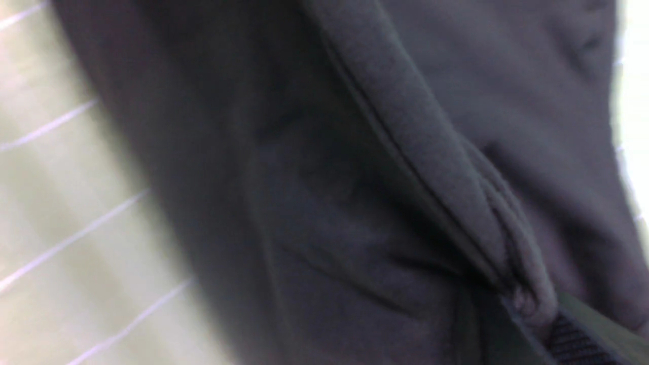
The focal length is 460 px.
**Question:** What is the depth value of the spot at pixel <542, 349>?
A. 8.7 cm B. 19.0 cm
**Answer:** A

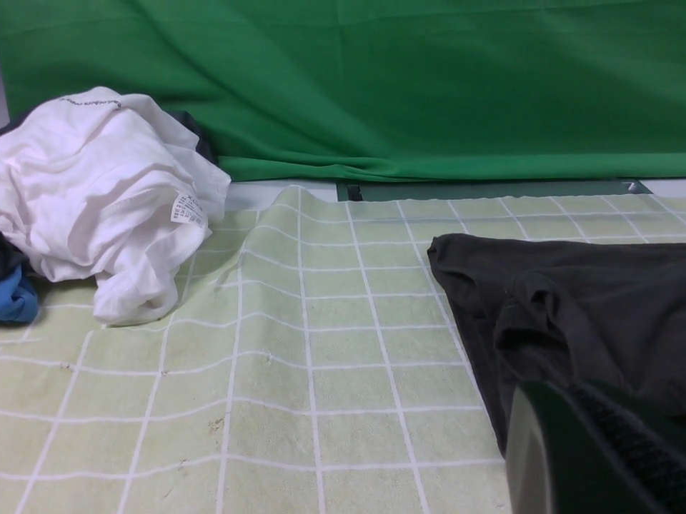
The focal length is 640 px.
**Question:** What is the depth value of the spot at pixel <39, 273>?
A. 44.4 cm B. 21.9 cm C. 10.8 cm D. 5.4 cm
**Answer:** A

